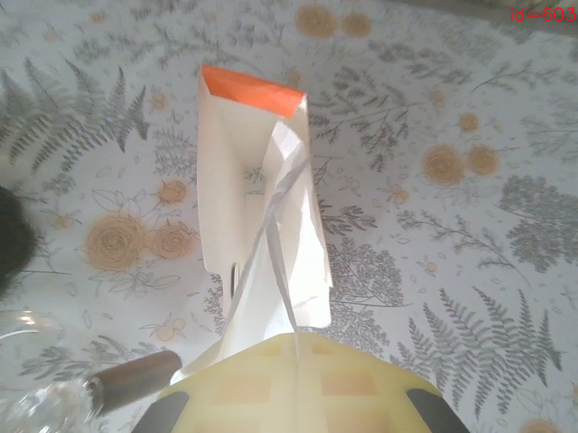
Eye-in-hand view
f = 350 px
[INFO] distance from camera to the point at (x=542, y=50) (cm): 36.7
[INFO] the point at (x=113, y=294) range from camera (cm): 25.6
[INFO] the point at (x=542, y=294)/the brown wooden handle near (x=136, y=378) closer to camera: brown wooden handle near (x=136, y=378)
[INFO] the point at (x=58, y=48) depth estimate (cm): 29.3
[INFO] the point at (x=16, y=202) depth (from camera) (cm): 26.1
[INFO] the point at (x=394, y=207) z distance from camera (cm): 30.3
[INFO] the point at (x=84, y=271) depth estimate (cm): 25.7
